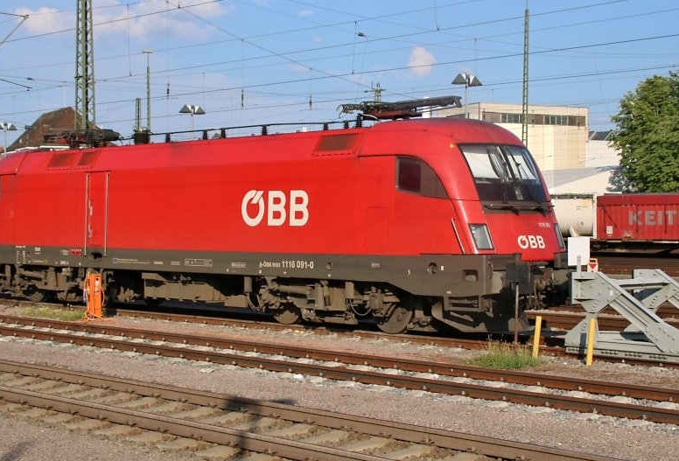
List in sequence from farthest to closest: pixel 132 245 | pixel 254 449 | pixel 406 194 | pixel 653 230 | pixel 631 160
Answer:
pixel 631 160, pixel 653 230, pixel 132 245, pixel 406 194, pixel 254 449

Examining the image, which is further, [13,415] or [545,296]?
[545,296]

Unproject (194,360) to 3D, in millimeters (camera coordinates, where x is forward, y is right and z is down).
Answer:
(14393, -2311, 2081)

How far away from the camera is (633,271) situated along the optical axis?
1466 centimetres

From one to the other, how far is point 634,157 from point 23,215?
5140 centimetres

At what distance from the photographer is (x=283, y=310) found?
18267 mm

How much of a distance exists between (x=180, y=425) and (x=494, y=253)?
6585mm

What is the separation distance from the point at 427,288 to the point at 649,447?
6.23 meters

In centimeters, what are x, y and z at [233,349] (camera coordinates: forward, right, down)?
(1546, -182, 204)

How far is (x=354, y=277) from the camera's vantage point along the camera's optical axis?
15.7 m

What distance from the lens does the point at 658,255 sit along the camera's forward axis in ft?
145

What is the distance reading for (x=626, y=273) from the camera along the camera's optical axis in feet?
102

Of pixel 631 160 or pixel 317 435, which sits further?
pixel 631 160

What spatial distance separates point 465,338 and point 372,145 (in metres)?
3.83

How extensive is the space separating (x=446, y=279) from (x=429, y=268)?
1.14ft

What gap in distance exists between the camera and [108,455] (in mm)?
8987

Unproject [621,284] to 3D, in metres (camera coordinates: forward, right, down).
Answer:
(14.17, 4.44, 0.85)

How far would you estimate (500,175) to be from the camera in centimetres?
1519

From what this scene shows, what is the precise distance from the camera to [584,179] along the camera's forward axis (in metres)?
70.6

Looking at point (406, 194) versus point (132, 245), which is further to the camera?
point (132, 245)

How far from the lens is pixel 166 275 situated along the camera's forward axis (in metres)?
20.0

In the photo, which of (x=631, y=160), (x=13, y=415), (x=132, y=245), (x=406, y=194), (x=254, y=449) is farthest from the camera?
(x=631, y=160)

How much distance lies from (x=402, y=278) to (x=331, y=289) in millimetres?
1973
